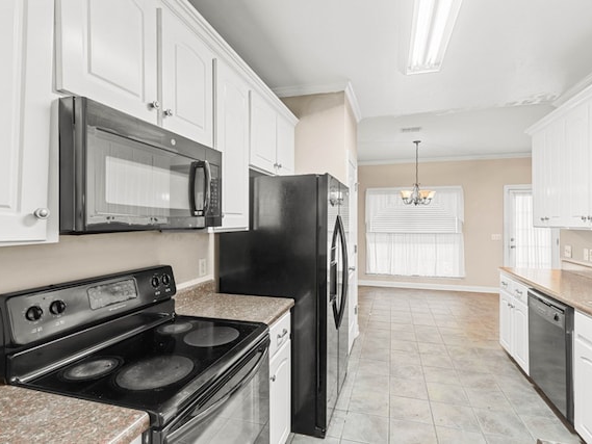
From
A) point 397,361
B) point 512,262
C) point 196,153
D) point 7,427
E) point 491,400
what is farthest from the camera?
point 512,262

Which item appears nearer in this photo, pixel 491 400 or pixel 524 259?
pixel 491 400

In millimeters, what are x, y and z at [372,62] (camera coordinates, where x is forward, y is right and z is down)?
(2494, 602, -1237)

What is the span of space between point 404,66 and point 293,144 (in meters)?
1.13

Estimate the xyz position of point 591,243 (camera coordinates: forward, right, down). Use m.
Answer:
(2.74, 2.61, 0.19)

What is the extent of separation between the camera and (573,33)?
2062 millimetres

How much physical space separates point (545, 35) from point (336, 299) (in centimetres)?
227

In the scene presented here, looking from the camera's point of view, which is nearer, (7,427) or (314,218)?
(7,427)

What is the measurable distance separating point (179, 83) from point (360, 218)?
559cm

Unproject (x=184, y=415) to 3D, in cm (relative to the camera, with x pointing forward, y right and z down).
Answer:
(91, -31, 53)

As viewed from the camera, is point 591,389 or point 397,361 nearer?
point 591,389

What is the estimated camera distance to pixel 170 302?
1.72 metres

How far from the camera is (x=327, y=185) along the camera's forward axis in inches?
78.8

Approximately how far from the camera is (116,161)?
1.04m

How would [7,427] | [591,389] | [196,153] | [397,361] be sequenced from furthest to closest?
1. [397,361]
2. [591,389]
3. [196,153]
4. [7,427]

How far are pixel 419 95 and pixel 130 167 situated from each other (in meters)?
2.86

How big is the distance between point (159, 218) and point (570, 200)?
3075 mm

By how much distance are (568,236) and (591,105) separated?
140cm

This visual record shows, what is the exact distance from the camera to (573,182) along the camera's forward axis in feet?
8.25

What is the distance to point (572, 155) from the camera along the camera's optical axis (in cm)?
252

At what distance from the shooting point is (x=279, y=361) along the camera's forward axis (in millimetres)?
1747

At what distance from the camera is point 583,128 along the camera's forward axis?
2374 mm

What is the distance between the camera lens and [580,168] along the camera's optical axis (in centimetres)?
243
